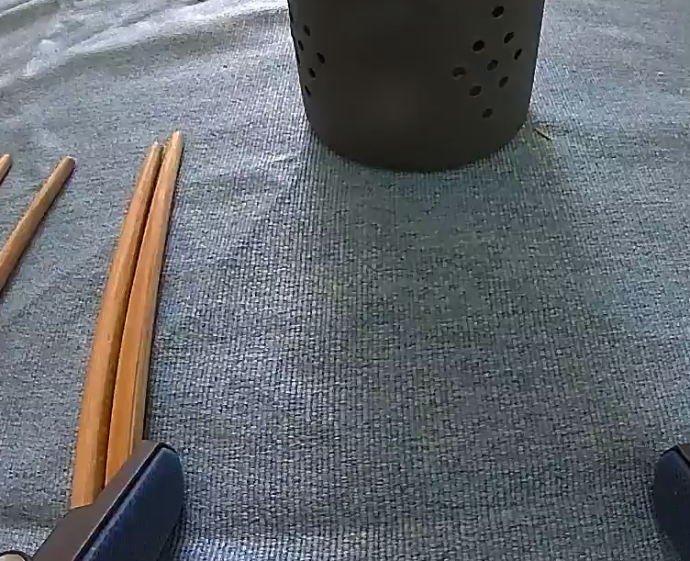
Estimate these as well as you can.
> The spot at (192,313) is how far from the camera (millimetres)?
roughly 138 millimetres
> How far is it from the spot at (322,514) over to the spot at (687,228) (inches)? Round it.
roughly 5 inches
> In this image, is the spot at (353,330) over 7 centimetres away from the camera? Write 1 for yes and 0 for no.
1
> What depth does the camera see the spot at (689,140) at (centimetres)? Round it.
roughly 16 centimetres
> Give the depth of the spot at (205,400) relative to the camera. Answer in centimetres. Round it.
roughly 12 centimetres
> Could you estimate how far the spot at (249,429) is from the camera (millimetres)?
roughly 118 millimetres
